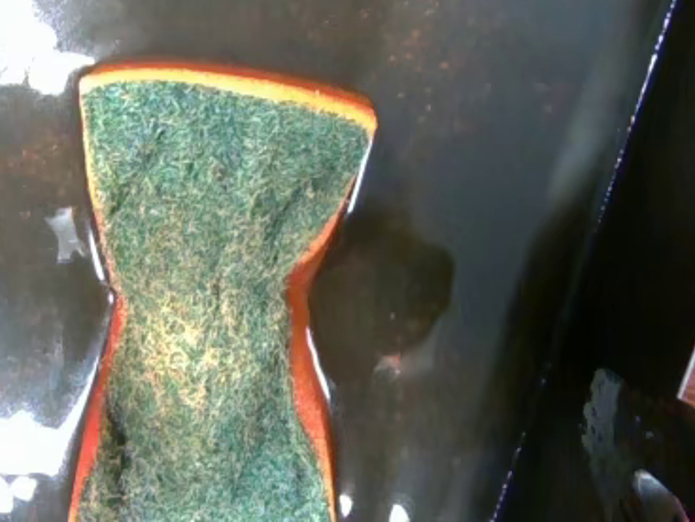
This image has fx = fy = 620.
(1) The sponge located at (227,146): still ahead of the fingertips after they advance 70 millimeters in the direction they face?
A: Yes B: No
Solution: B
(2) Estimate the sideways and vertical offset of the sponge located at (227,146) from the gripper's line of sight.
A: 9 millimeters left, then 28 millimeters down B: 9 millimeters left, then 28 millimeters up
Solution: B
